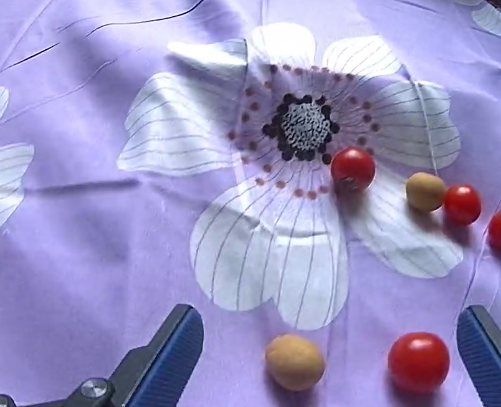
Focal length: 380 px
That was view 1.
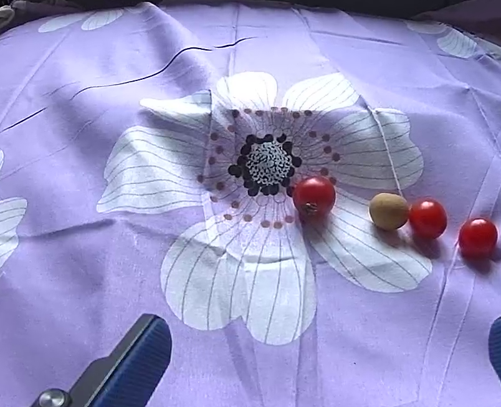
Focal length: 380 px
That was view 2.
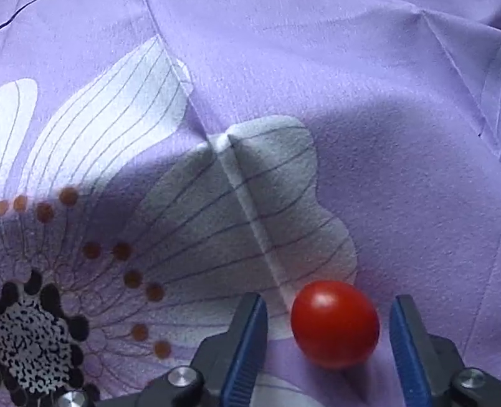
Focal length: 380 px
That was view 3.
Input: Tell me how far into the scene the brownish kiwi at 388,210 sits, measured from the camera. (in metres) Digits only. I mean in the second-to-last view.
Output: 0.236
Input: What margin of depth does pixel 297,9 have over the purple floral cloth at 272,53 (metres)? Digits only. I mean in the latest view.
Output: 0.040
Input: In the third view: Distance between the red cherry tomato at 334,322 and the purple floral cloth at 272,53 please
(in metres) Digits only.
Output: 0.125
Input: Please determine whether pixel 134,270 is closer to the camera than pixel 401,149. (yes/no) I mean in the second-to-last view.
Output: yes
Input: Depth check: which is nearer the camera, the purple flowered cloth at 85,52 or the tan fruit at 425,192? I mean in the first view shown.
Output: tan fruit
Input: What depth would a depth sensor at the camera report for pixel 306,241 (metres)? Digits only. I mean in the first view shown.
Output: 0.212
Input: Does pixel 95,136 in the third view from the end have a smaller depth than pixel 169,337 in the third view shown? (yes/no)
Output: no
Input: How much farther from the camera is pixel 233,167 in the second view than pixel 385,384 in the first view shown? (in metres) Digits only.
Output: 0.104
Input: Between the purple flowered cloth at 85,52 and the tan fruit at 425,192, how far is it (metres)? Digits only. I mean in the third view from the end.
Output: 0.278
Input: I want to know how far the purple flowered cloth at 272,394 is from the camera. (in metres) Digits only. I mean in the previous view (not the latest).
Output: 0.167
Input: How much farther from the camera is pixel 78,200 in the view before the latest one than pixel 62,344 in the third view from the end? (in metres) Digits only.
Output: 0.086
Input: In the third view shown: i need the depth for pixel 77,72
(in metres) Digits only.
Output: 0.159
